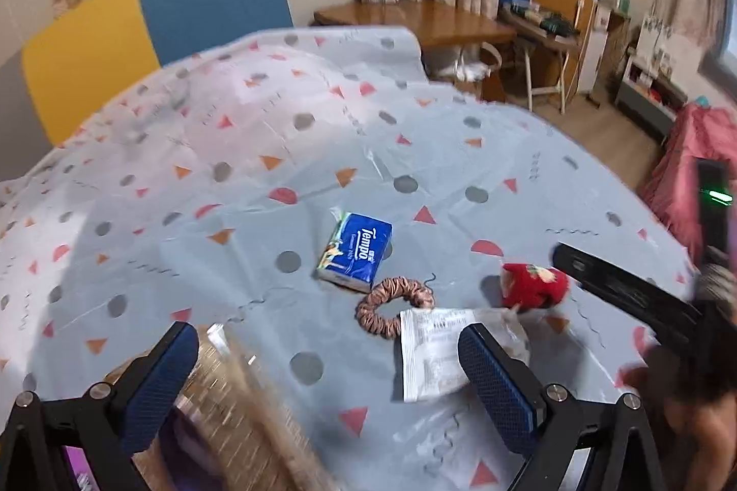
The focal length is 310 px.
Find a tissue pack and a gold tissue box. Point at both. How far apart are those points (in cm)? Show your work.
Tissue pack: pixel (356, 252), depth ≈ 30.3 cm
Gold tissue box: pixel (238, 436), depth ≈ 14.4 cm
Difference in the image plane ≈ 12.3 cm
Depth difference = 30.3 - 14.4 = 15.9 cm
Total distance = sqrt(difference in the image plane^2 + depth difference^2) = sqrt(12.3^2 + 15.9^2) = 20.1 cm
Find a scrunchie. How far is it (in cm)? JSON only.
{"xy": [393, 306], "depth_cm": 29.4}
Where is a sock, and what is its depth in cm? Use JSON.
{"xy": [533, 284], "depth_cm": 24.3}
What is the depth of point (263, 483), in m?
0.126
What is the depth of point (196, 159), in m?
0.464
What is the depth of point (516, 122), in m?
0.455
